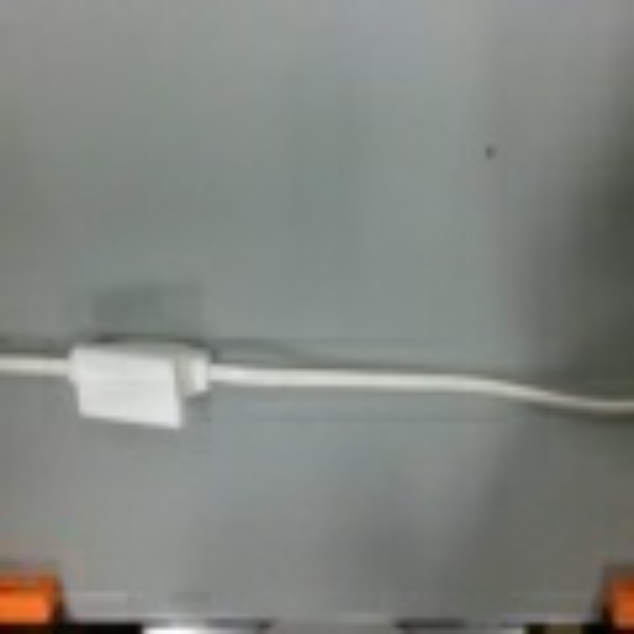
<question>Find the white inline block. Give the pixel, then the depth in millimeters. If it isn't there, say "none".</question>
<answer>x=129, y=383, 319 millimeters</answer>
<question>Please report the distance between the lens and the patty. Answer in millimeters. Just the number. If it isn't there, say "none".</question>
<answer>none</answer>
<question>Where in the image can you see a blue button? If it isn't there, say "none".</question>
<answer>none</answer>
